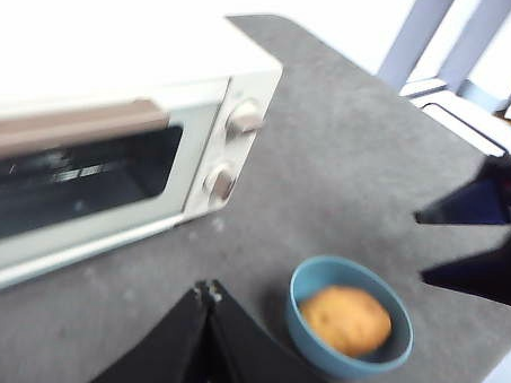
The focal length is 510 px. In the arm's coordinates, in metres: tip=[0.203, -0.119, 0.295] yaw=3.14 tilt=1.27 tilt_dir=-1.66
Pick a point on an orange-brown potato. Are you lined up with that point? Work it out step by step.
Orange-brown potato: pixel (345, 320)
Spot straight below the gripper: below the image
Gap right in the image ≈ 0.195 m
Gap up in the image ≈ 0.219 m
Image right, in the arm's axes = (cos(yaw), sin(yaw)) = (cos(3.14), sin(3.14)) = (-1.000, 0.002)
Image up, in the arm's axes = (-sin(yaw), cos(yaw)) = (-0.002, -1.000)
Move = gap right × image right + gap up × image up = 0.195 × (-1.000, 0.002) + 0.219 × (-0.002, -1.000) = (-0.195, -0.219) m
Target = tip + move = (0.203, -0.119) + (-0.195, -0.219) = (0.008, -0.338) m
Distance to move = √((-0.195)² + (-0.219)²) = 0.293 m
Lined up (within 0.02 m)? 0.293 ≥ 0.02, so no
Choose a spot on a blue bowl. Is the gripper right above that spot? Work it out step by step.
Blue bowl: pixel (302, 305)
Spot straight below the gripper: below the image
Gap right in the image ≈ 0.164 m
Gap up in the image ≈ 0.243 m
Image right, in the arm's axes = (cos(yaw), sin(yaw)) = (cos(3.14), sin(3.14)) = (-1.000, 0.002)
Image up, in the arm's axes = (-sin(yaw), cos(yaw)) = (-0.002, -1.000)
Move = gap right × image right + gap up × image up = 0.164 × (-1.000, 0.002) + 0.243 × (-0.002, -1.000) = (-0.164, -0.243) m
Target = tip + move = (0.203, -0.119) + (-0.164, -0.243) = (0.039, -0.362) m
Distance to move = √((-0.164)² + (-0.243)²) = 0.293 m
Lined up (within 0.02 m)? 0.293 ≥ 0.02, so no
